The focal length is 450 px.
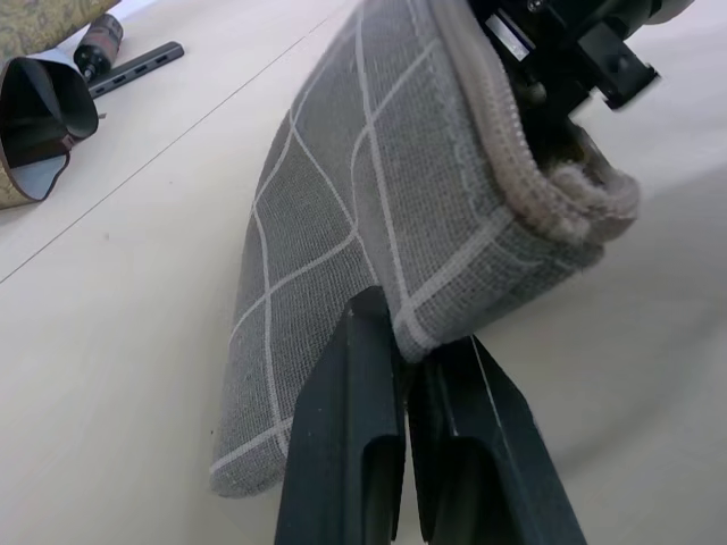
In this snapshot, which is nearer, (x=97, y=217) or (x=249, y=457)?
(x=249, y=457)

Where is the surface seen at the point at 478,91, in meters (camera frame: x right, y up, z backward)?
(0.016, 0.026, -0.062)

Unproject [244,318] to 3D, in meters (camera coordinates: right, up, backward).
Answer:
(-0.036, -0.013, -0.136)

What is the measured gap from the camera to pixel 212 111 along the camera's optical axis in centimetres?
31.4

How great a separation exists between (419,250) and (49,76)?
0.341 metres

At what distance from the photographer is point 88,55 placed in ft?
1.312

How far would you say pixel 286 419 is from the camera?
9.3 centimetres

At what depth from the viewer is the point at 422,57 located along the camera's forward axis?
0.075 meters

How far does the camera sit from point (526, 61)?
134 mm

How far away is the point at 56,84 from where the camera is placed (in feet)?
1.017

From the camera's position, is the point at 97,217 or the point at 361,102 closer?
the point at 361,102

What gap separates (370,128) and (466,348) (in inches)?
1.76

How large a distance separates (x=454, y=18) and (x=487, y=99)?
0.84 inches

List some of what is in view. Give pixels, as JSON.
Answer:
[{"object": "pouch", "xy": [364, 217]}]

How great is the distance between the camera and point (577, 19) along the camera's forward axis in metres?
0.121

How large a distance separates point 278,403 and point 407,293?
0.046 m

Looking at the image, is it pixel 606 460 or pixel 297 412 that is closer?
pixel 297 412

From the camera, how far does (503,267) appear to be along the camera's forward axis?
57mm
